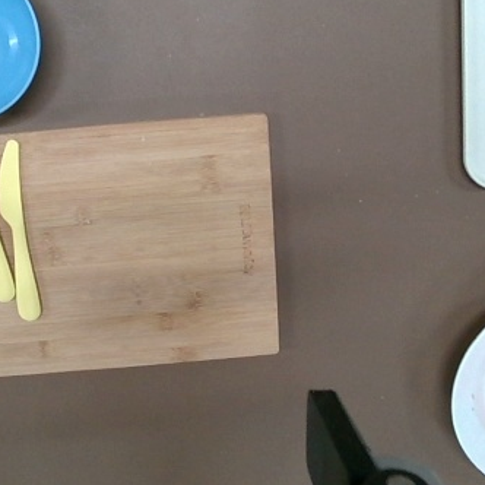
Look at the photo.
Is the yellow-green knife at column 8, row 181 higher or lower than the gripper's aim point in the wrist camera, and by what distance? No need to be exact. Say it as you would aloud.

Up four centimetres.

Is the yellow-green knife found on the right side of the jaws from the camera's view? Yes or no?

No.

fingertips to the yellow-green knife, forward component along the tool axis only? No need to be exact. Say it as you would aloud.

Thirty-six centimetres.

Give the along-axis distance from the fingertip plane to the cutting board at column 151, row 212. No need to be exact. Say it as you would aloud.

Thirty-seven centimetres.

